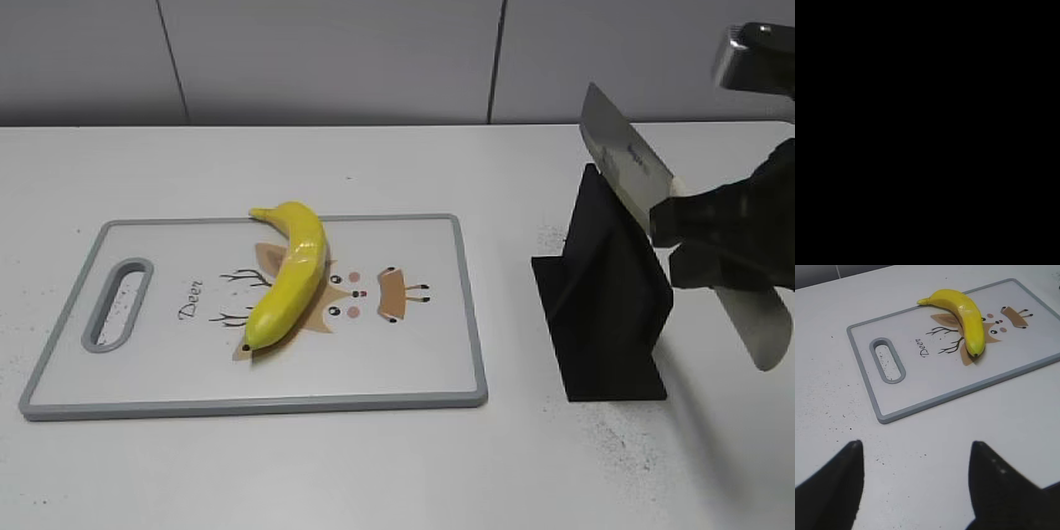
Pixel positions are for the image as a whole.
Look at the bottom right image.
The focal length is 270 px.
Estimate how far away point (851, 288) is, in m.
0.581
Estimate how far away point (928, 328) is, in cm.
48.3
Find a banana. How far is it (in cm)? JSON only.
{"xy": [962, 311], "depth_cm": 45.4}
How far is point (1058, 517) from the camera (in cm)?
6.6
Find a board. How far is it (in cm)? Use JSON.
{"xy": [915, 383], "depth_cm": 41.3}
